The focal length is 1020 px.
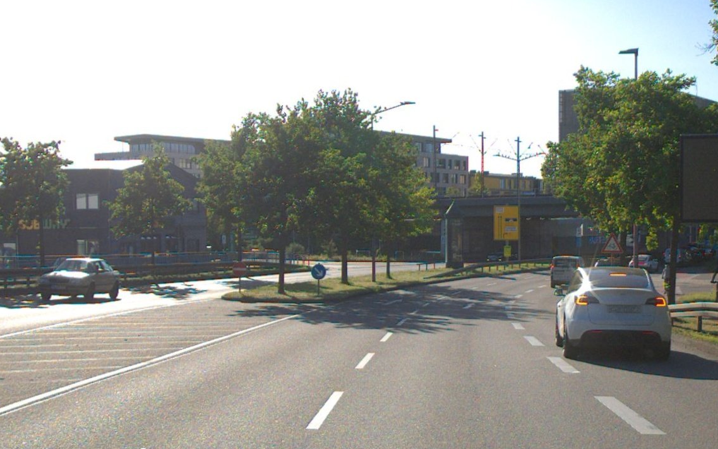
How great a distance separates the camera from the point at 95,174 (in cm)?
7378

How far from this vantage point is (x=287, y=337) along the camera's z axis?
74.5 feet

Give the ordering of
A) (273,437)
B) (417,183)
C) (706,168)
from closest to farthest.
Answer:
1. (273,437)
2. (706,168)
3. (417,183)

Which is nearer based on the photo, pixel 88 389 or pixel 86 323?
pixel 88 389

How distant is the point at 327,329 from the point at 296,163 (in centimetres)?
1702

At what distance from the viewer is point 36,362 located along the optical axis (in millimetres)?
16024

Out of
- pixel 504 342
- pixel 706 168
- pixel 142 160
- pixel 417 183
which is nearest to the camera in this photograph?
pixel 504 342

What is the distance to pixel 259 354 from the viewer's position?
60.7ft

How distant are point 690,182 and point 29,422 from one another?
1904 cm

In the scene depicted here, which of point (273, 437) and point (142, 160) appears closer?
point (273, 437)

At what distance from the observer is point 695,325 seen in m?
26.6

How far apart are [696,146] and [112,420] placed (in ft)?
61.4

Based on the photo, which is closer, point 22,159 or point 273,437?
point 273,437

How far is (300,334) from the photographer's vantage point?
78.9 feet

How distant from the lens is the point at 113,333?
22.6 metres

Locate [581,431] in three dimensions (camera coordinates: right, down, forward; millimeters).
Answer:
(2200, 1949, 9889)

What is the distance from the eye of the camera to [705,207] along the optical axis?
25.1 meters

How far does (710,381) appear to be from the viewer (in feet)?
47.8

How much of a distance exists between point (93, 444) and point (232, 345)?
11369 mm

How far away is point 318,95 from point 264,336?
33.6 meters

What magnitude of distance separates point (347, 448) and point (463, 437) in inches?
50.8

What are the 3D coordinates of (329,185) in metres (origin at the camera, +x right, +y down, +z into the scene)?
(-1.13, -1.49, 41.11)

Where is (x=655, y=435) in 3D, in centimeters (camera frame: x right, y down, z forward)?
(288, 195, 964)
